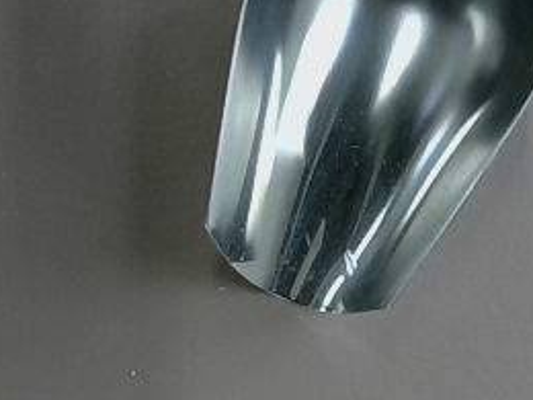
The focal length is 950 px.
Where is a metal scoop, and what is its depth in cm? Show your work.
Pixel: (398, 17)
Edge pixels: (238, 31), (530, 96)
Size in the image = √((530 - 238)² + (96 - 31)²) = 299 px
True size ≈ 9.4 cm
Distance = focal length × true size / size in the image = 950 × 9.4 / 299 = 29.9 cm
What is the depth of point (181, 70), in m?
0.333
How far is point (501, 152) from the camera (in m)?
0.335
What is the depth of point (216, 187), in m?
0.307
